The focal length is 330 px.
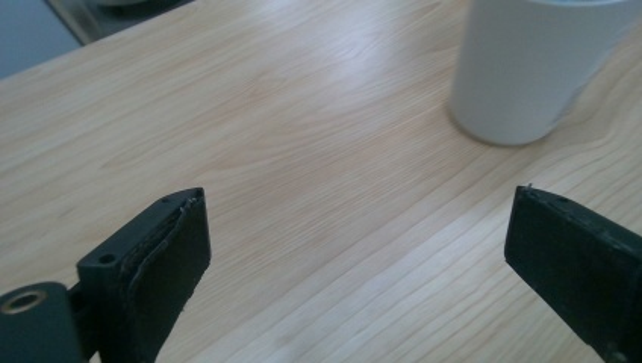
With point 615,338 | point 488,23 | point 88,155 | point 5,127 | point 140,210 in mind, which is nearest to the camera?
point 615,338

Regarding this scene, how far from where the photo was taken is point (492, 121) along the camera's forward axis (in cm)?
19.7

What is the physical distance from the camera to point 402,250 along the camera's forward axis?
0.605ft

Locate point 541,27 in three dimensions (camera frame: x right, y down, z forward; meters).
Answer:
(0.097, -0.068, 0.143)

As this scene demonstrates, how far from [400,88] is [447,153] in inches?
2.73

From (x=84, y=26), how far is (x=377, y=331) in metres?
1.642

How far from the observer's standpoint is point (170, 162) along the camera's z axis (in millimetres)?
241

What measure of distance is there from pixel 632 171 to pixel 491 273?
4.37 inches

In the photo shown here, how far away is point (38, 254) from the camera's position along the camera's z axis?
212 mm

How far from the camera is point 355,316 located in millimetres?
168

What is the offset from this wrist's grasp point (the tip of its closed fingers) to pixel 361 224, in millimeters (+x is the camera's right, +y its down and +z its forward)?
(14, 18, 82)

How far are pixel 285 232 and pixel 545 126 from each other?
0.170 meters

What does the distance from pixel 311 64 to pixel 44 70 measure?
0.880 ft

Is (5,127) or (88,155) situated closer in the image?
(88,155)

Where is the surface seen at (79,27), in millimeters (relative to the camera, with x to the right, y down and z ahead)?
(-831, -529, 1121)

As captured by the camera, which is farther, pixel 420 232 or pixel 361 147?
pixel 361 147

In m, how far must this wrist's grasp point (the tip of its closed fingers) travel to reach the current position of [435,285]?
0.090

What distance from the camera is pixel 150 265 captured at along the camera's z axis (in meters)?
0.065

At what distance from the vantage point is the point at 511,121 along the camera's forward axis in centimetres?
19.2

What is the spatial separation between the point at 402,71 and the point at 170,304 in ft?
0.800

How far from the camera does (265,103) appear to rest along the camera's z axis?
0.262 m

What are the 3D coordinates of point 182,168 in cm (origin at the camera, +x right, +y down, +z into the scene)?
(-10.0, -0.9, 23.7)

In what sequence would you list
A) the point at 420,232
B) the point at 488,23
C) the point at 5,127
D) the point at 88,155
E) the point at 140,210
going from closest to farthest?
the point at 488,23 < the point at 420,232 < the point at 140,210 < the point at 88,155 < the point at 5,127

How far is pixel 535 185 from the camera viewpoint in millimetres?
196

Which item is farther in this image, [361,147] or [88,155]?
[88,155]

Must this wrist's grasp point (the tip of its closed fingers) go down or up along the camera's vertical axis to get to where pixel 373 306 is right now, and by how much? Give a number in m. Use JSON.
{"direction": "down", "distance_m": 0.057}

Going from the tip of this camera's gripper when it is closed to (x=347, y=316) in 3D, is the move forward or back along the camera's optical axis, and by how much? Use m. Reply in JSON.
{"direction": "forward", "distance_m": 0.055}
